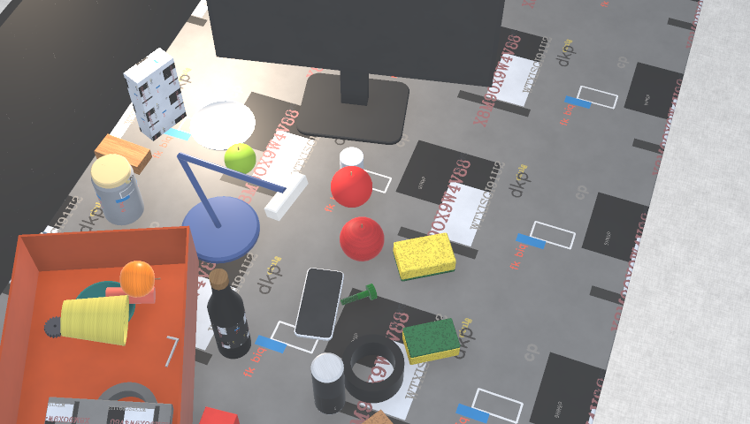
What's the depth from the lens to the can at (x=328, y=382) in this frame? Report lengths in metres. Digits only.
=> 1.58
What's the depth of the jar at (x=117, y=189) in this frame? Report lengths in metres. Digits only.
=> 1.81
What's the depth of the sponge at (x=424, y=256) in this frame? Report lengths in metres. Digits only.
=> 1.83
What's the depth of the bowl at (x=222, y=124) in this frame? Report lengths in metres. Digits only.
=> 2.04
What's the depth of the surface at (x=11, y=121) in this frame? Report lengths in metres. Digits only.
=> 2.03
